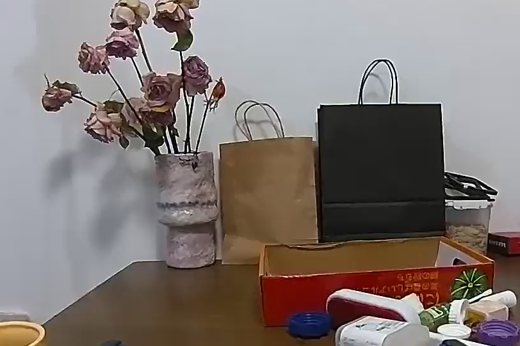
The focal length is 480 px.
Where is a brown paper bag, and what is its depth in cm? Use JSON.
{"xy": [266, 179], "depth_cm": 100.3}
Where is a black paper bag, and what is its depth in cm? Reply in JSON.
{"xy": [380, 153], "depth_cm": 93.5}
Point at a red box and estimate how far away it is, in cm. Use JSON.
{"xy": [298, 277], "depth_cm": 61.6}
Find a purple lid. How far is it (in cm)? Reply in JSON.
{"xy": [494, 332], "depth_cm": 50.5}
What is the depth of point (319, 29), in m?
1.003
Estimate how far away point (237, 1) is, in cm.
100.2
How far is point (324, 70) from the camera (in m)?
1.017
